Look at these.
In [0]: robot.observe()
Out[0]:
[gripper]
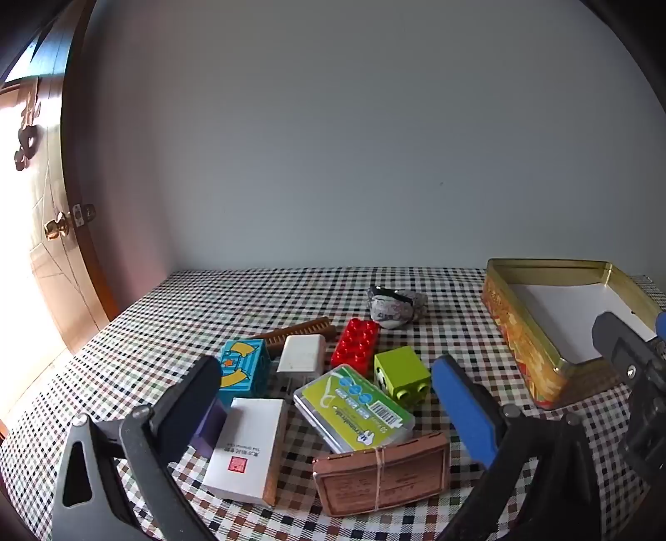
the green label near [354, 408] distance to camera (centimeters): 15
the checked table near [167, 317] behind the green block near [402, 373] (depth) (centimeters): 16
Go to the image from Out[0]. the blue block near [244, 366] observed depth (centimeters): 19
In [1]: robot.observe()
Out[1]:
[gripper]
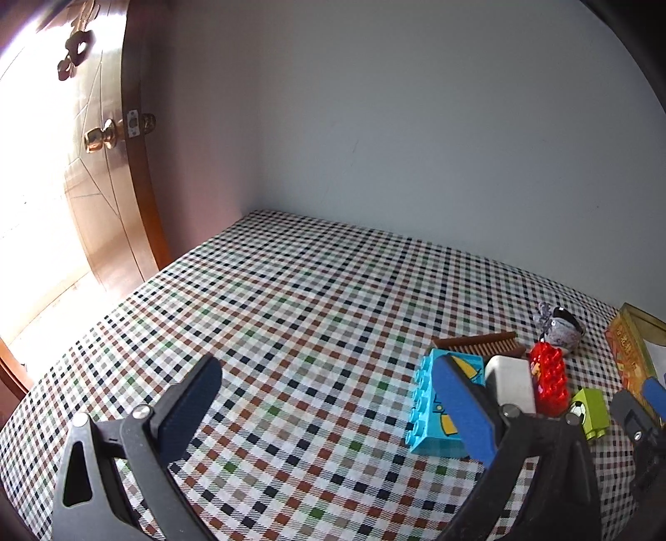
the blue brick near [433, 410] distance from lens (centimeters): 12
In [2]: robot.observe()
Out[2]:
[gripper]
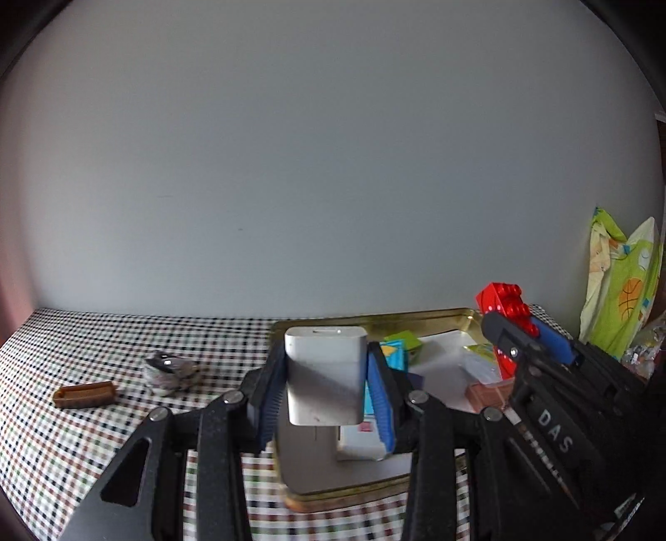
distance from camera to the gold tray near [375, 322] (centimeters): 28
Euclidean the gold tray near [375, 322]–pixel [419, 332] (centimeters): 7
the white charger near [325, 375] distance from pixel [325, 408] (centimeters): 2
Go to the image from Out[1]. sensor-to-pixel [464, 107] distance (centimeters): 21
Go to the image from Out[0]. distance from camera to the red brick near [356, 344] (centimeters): 22
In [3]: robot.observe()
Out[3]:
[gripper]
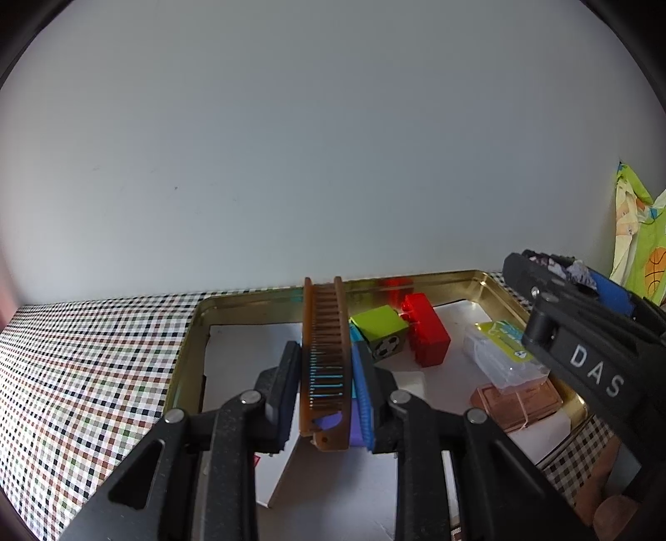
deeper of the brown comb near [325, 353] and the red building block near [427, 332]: red building block
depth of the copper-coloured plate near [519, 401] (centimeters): 12
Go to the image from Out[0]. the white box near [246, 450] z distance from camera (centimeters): 13
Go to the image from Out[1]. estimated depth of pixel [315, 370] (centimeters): 18
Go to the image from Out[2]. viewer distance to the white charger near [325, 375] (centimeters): 9
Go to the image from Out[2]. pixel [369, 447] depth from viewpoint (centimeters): 15
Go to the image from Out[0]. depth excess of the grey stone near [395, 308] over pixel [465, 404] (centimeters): 18
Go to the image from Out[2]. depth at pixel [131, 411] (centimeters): 17
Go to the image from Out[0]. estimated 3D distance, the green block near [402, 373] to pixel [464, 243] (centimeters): 27
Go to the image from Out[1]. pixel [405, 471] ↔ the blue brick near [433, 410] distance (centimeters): 4
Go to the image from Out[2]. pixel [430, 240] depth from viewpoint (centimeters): 34
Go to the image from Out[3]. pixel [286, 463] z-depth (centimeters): 11
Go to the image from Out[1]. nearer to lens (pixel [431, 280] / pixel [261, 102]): pixel [431, 280]
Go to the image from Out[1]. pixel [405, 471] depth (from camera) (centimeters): 11
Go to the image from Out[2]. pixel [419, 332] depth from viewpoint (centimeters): 31
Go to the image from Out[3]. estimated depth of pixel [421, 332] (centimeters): 19
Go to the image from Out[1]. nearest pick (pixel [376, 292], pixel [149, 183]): pixel [376, 292]
